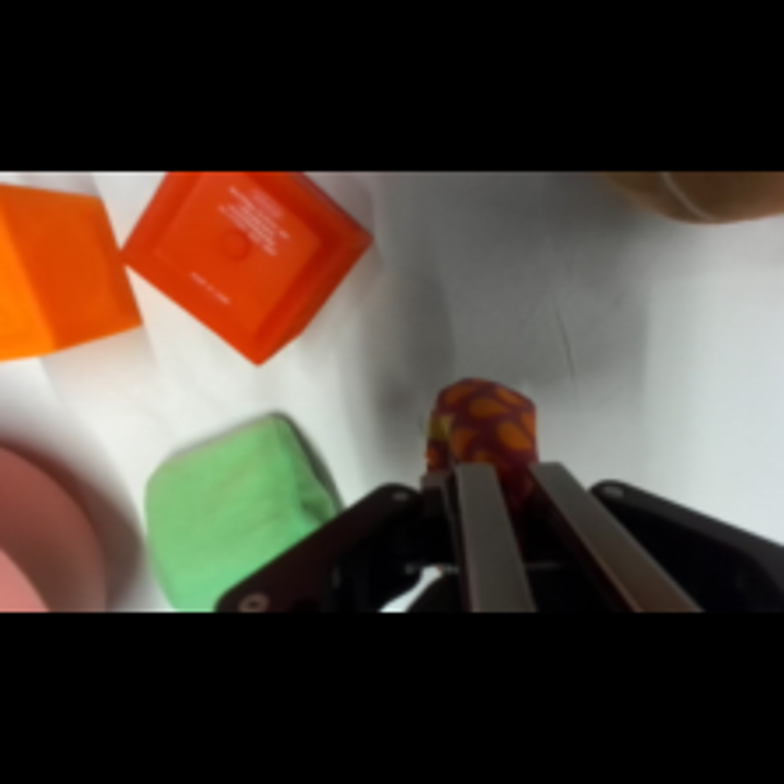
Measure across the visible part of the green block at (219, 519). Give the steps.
Actual span ≈ 7.9 cm
Opposite edges: (153, 558), (310, 466)
Span in the image = √((310 - 153)² + (558 - 466)²) = 182 px
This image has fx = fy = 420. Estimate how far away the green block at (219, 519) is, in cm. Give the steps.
Depth = focal length · actual span / span in the image = 420 · 7.9 / 182 = 18.2 cm
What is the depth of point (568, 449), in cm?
19.6
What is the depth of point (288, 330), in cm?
13.5
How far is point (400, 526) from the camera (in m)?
0.103
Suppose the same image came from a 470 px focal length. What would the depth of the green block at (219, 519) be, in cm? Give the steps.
Depth = focal length · actual span / span in the image = 470 · 7.9 / 182 = 20.4 cm
